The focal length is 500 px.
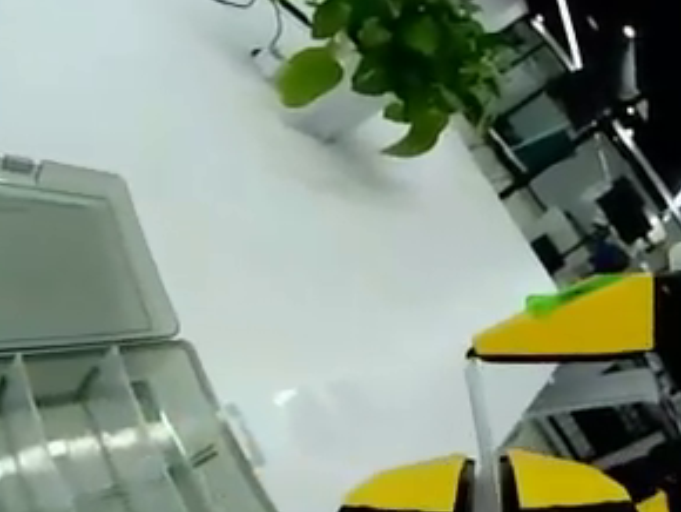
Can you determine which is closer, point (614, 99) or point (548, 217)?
point (614, 99)

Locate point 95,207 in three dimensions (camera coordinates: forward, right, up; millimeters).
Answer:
(281, -156, 27)

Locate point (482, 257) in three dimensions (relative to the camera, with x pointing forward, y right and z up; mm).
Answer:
(1055, 311, -3)

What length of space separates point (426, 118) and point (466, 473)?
57.6 cm

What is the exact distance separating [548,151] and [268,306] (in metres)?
1.857

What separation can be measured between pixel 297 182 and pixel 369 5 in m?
0.238

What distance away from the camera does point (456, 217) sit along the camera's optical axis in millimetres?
1064

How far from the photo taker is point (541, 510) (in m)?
0.074

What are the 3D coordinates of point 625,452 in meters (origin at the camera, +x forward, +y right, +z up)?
(2.260, 1.511, -1.133)

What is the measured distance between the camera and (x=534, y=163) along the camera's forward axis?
6.480ft

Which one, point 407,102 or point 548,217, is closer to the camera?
point 407,102

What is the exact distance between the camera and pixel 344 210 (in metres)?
0.629

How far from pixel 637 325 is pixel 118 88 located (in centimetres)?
42.7

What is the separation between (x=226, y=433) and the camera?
0.243 m

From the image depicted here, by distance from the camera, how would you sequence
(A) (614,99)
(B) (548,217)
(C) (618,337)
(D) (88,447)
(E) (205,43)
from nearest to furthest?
(C) (618,337) → (D) (88,447) → (E) (205,43) → (A) (614,99) → (B) (548,217)

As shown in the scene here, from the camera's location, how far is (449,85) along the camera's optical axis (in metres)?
0.592

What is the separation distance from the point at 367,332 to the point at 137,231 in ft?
0.909

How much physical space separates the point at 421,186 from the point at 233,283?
661mm

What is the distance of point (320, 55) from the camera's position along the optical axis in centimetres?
57.7

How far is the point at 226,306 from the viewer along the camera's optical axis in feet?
1.205

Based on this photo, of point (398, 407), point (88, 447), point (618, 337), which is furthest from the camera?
point (398, 407)

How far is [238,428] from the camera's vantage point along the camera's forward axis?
251mm
